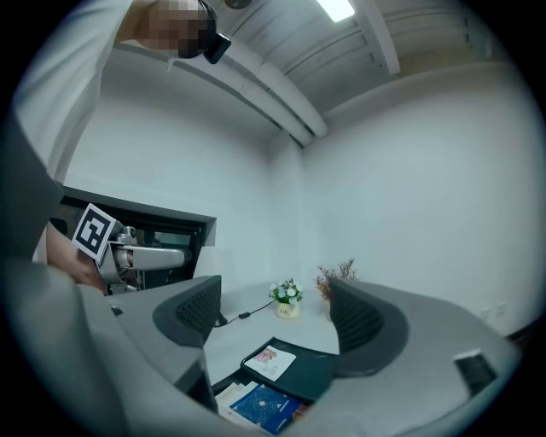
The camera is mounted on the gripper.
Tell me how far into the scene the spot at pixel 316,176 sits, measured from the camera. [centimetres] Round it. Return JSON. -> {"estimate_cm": 131}
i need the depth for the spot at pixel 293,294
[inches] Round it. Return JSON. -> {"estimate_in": 20}
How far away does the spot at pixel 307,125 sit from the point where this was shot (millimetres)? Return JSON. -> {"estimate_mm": 1205}
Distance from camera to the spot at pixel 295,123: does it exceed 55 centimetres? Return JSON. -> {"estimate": true}
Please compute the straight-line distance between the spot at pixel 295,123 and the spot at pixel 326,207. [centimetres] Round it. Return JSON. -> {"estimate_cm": 95}
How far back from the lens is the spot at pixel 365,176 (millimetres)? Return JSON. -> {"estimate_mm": 942}
